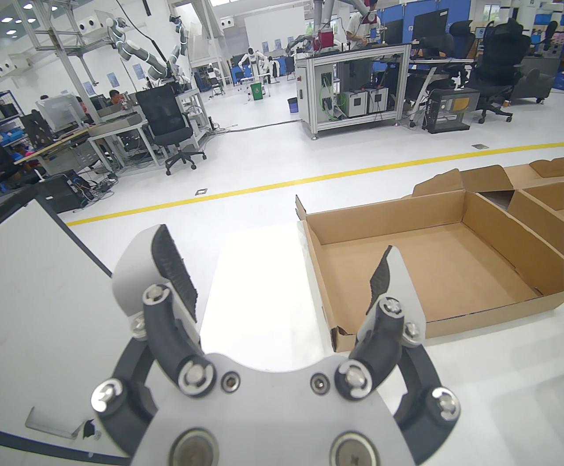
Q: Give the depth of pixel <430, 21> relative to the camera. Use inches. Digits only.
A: 84
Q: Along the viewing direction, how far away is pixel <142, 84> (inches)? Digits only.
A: 143
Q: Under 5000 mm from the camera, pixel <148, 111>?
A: yes
